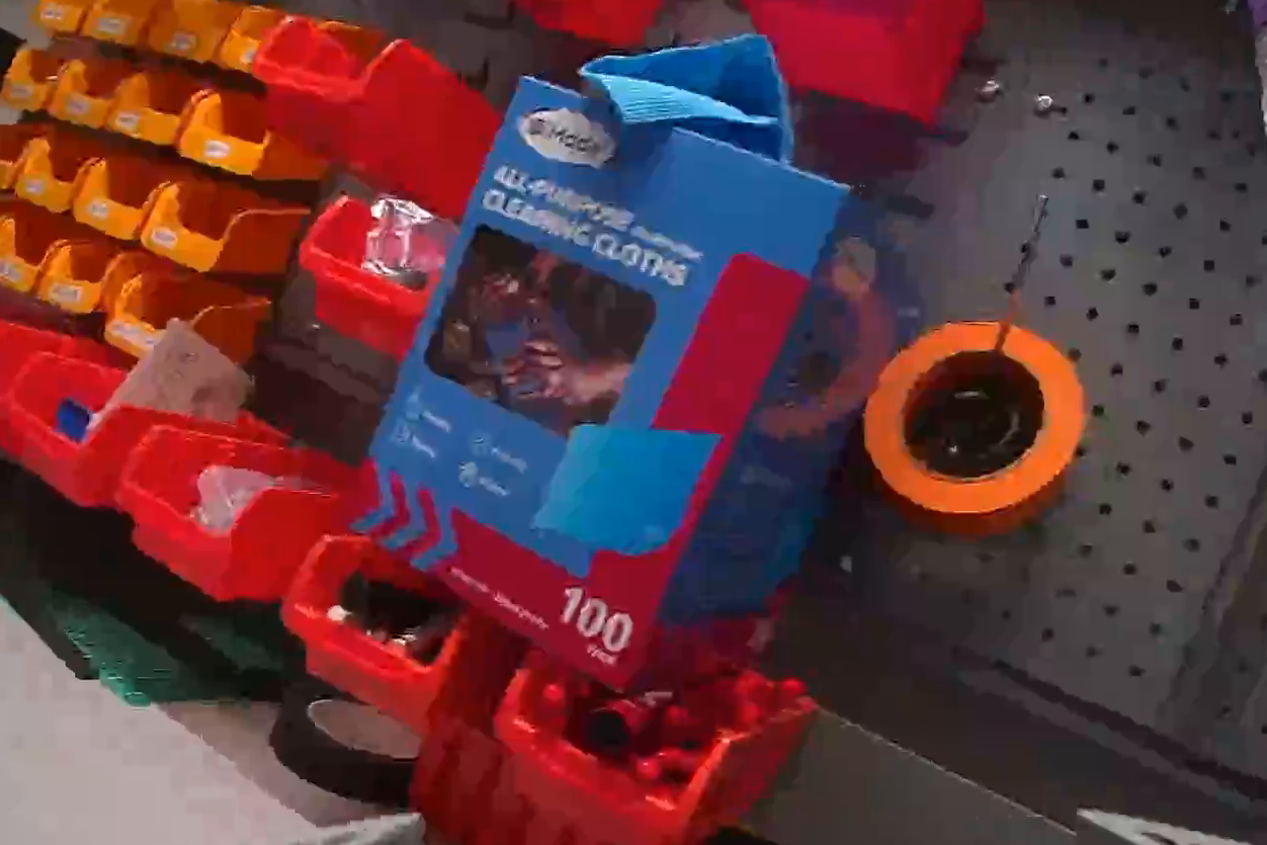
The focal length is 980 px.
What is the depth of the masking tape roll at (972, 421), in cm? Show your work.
Actual size ≈ 12.1 cm
Edge pixels: (925, 524), (1018, 329)
Size in the image = √((1018 − 925)² + (524 − 329)²) = 216 px
Depth = focal length × actual size ÷ size in the image = 980 × 12.1 ÷ 216 = 54.9 cm
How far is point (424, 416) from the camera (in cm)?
46.9
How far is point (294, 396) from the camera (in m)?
0.74
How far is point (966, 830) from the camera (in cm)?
52.8
